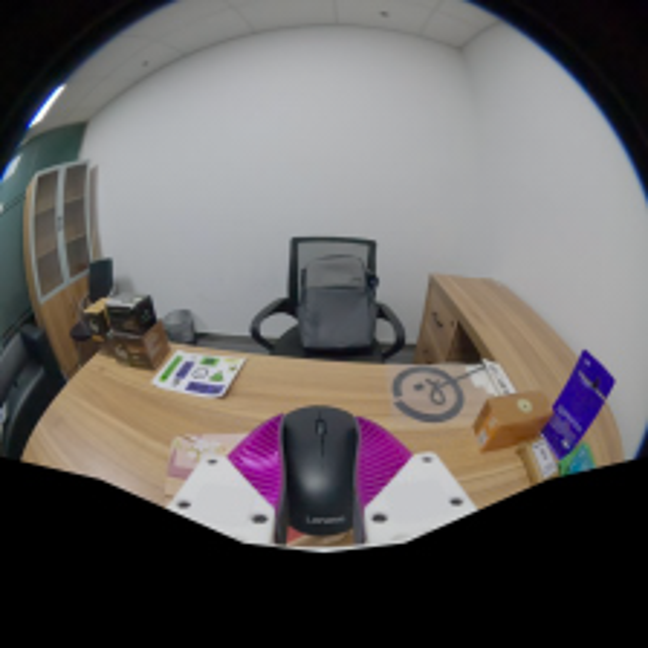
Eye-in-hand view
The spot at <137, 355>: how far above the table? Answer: 4.7 cm.
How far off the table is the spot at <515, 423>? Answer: 7.0 cm.
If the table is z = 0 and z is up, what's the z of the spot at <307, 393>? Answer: 0.0 cm.
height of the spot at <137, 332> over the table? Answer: 10.9 cm.
